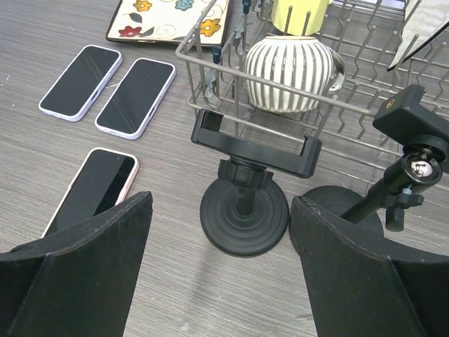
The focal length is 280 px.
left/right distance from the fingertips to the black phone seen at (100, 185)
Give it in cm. Left by 16.3 centimeters
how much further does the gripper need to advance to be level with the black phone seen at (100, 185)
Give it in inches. About 5.2 inches
